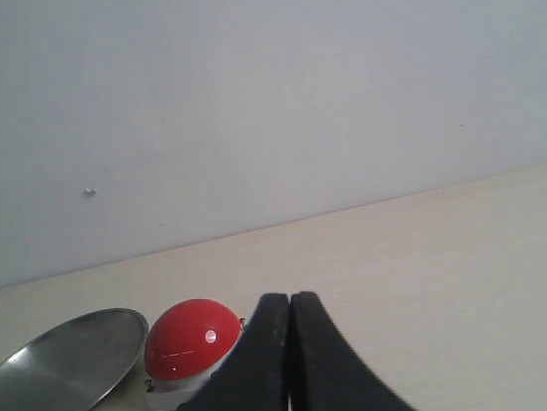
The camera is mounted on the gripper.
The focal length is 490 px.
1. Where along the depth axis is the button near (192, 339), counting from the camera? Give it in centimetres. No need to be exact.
I'd say 43 centimetres.
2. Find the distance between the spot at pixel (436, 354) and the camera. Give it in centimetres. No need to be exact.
40 centimetres, roughly.
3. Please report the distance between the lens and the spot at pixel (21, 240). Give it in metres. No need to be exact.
Its depth is about 0.82 metres.
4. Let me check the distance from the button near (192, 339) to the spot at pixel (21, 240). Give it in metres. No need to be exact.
The distance is about 0.52 metres.
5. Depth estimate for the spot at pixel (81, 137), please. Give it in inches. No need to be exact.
I'd say 28 inches.
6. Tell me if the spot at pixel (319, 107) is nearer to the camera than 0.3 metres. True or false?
False.
